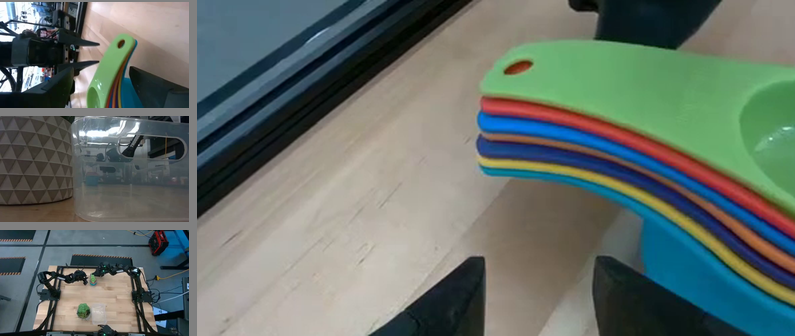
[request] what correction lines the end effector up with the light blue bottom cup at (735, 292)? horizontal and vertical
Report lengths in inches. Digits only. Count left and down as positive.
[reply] -2.0, 0.2
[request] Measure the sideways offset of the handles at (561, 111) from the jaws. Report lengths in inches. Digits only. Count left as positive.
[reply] -0.3
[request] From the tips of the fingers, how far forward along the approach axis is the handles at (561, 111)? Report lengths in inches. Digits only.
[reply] 1.4
